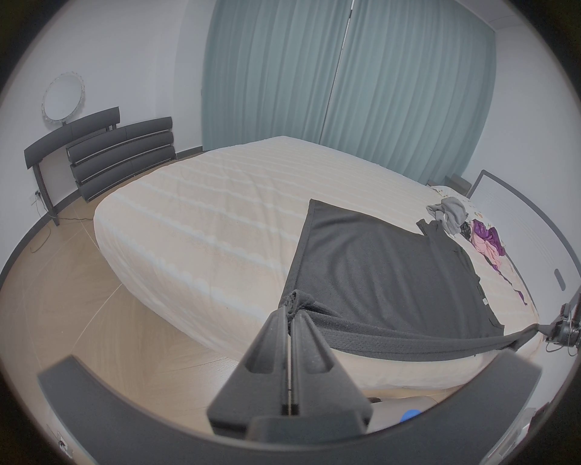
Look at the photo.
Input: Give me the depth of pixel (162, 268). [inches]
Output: Around 8.0 in.
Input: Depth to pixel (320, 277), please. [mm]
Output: Roughly 234 mm from the viewpoint.
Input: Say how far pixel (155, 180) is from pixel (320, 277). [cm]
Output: Somewhere around 50.8 cm.
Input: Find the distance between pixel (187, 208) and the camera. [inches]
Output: The depth is 11.8 in.
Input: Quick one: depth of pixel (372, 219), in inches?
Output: It's roughly 15.6 in from the lens.
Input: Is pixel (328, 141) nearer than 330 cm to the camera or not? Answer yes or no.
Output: Yes.
